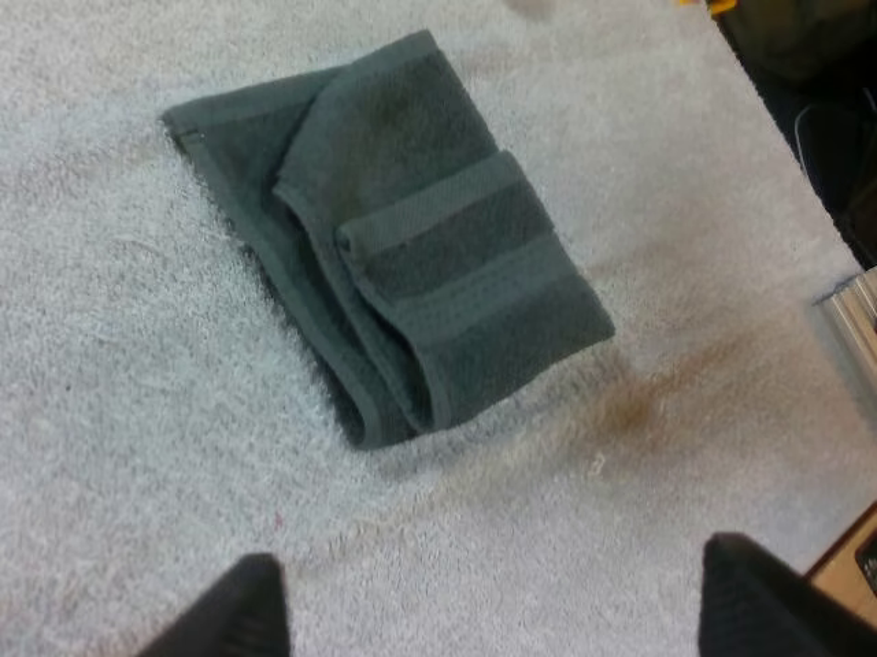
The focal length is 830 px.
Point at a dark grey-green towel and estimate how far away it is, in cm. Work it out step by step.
Pixel: (403, 240)
Endpoints: (302, 76), (494, 403)
Size in the image = √((494 - 302)² + (403 - 76)²) = 379 px
True size ≈ 17.1 cm
Distance = focal length · true size / size in the image = 830 · 17.1 / 379 = 37.4 cm
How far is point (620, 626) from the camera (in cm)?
38.2
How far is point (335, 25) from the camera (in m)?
0.402
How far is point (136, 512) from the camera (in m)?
0.286
